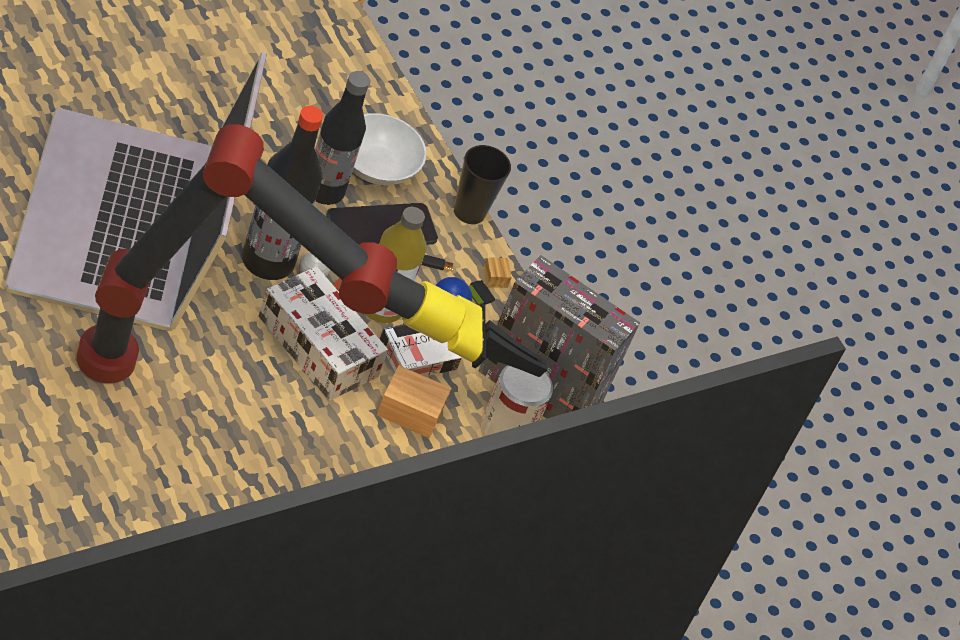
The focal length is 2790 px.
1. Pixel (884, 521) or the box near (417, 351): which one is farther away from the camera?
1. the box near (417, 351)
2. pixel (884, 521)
2. pixel (884, 521)
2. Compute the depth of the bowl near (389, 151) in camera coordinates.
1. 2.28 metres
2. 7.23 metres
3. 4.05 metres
3. 4.05 metres
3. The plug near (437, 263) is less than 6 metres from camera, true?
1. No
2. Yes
2. Yes
